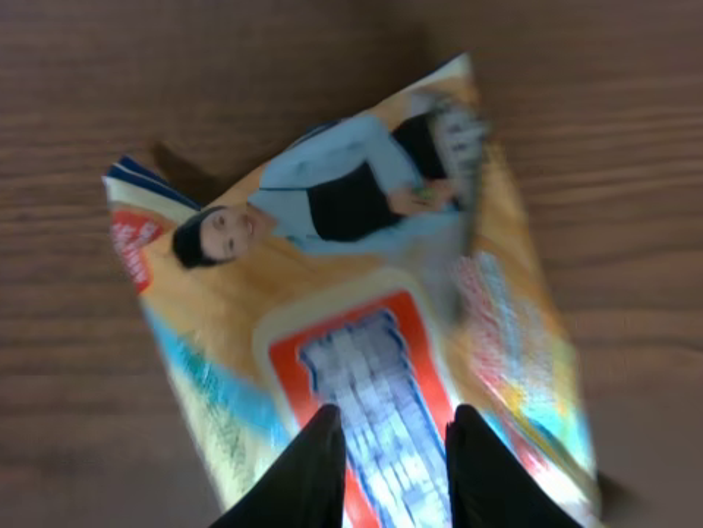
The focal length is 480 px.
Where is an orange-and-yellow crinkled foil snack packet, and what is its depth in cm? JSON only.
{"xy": [374, 310], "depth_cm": 14.1}
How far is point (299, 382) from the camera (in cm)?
13.5
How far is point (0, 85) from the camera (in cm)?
17.9
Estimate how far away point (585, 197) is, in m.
0.20
